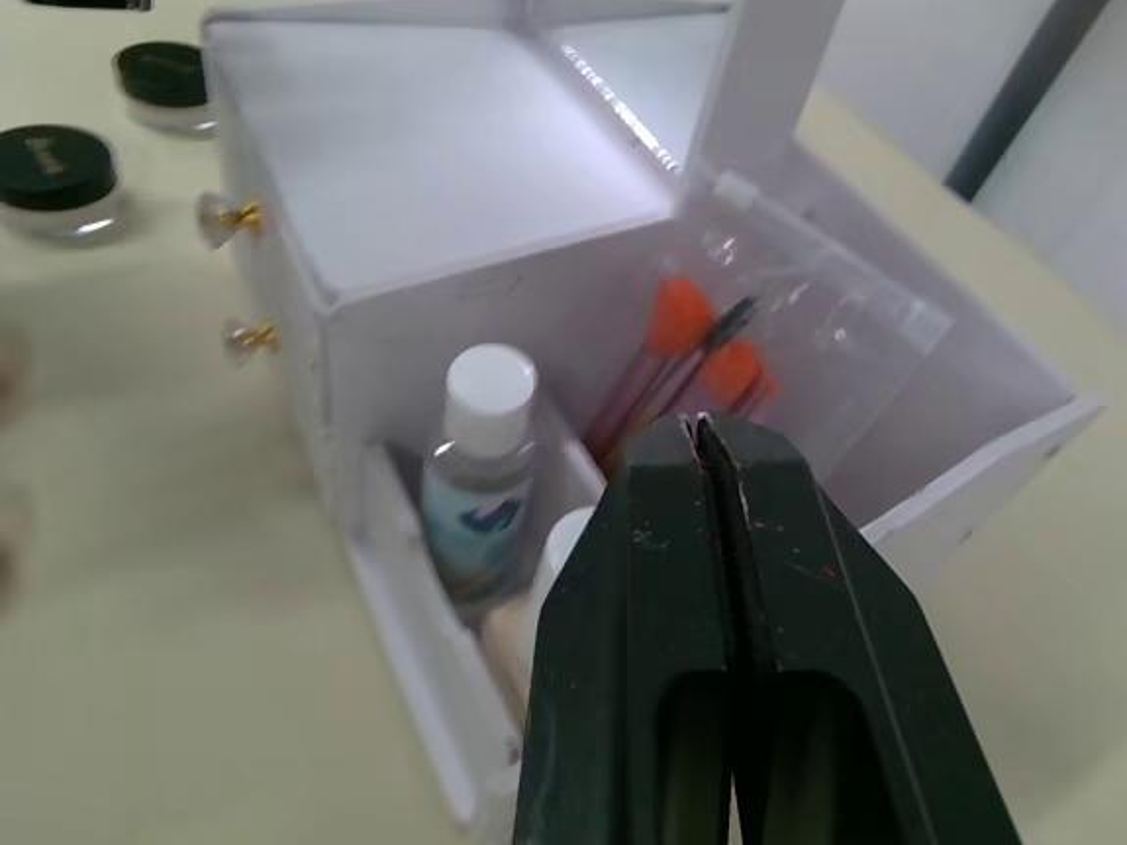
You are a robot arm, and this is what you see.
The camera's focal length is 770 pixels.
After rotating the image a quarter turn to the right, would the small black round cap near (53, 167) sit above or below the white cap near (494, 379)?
above
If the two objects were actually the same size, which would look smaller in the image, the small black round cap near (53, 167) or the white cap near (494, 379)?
the small black round cap
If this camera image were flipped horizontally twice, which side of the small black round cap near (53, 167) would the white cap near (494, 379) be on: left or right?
right
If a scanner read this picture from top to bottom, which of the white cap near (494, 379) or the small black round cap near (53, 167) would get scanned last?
the white cap
